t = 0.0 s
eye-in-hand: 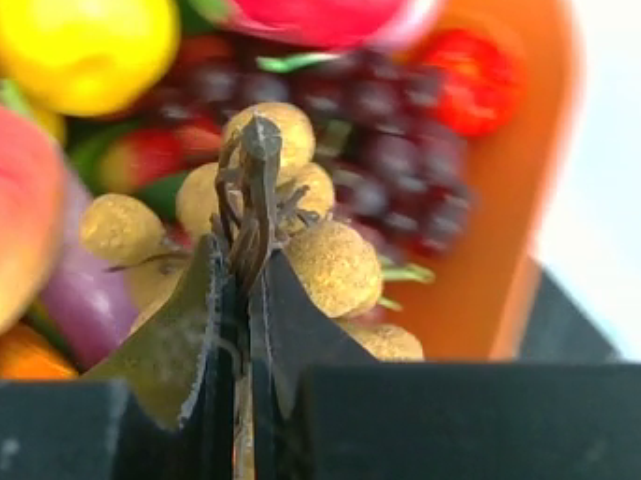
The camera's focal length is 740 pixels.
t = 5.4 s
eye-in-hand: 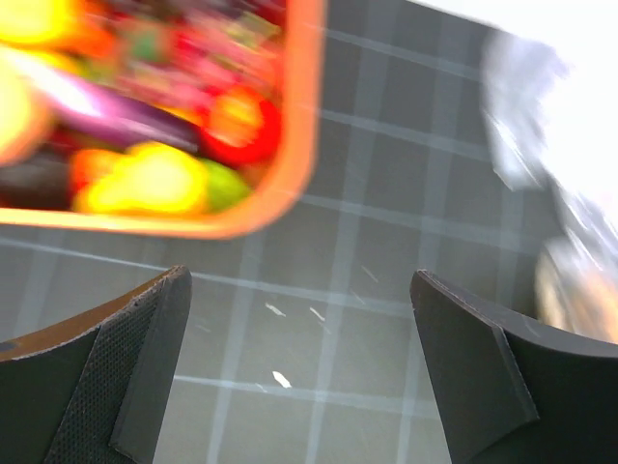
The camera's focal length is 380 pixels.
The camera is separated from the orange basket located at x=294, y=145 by 28.4 centimetres.
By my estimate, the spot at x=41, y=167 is 27.7 centimetres from the camera.
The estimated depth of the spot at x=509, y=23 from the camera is 51.8 centimetres.
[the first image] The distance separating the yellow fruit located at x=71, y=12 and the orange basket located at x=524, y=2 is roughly 26.9 centimetres.
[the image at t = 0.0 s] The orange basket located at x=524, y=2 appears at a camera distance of 41.2 centimetres.
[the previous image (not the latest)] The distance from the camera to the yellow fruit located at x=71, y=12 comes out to 24.1 centimetres.
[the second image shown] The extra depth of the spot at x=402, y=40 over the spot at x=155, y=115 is 18.3 centimetres.
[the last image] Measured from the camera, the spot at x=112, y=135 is 30.2 centimetres away.
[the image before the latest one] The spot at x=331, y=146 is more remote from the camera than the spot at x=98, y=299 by 5.6 centimetres.
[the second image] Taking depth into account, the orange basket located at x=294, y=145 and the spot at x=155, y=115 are 12.1 centimetres apart.
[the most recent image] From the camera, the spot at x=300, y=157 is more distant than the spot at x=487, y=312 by 18.1 centimetres.
